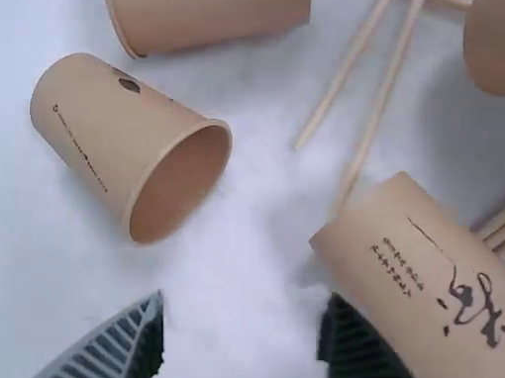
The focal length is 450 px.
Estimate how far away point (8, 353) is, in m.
0.31
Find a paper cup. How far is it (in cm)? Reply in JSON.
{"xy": [148, 155], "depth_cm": 18.2}
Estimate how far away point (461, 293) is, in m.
0.16
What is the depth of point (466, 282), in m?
0.16
